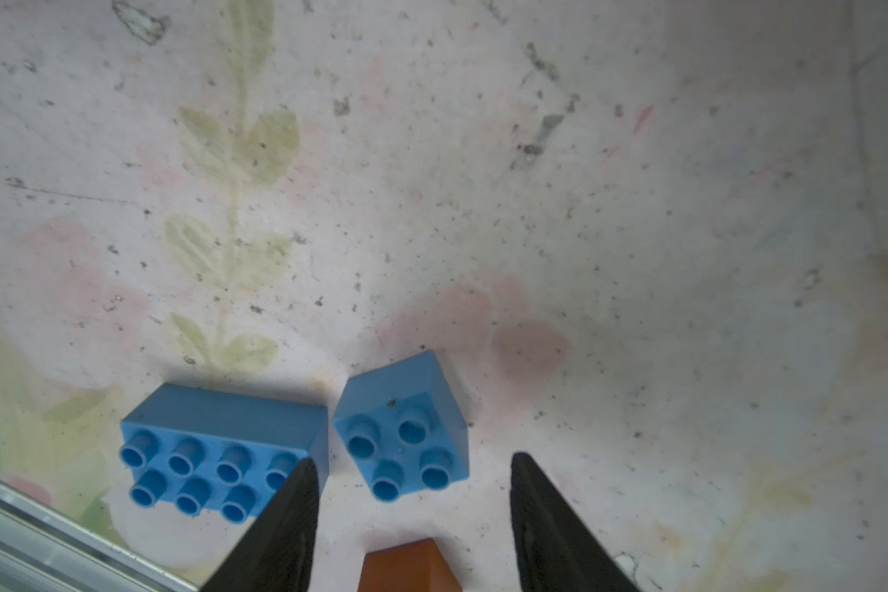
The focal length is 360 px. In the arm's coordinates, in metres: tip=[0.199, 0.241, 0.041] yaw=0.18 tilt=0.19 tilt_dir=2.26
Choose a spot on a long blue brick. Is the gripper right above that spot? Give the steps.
Long blue brick: at (211, 450)
Spot straight below the gripper: (415, 452)
Gap right in the picture ≈ -0.066 m
Gap up in the picture ≈ -0.009 m
Picture right, in the arm's axes = (cos(yaw), sin(yaw)) = (cos(0.18), sin(0.18)) = (0.984, 0.179)
Picture up, in the arm's axes = (-sin(yaw), cos(yaw)) = (-0.179, 0.984)
Move = gap right · picture right + gap up · picture up = -0.066 · (0.984, 0.179) + (-0.009) · (-0.179, 0.984) = (-0.063, -0.021) m
Goal = tip + move = (0.199, 0.241) + (-0.063, -0.021) = (0.136, 0.220) m
Length of the move = √((-0.063)² + (-0.021)²) = 0.066 m
Lined up (within 0.02 m)? 0.066 ≥ 0.02, so no
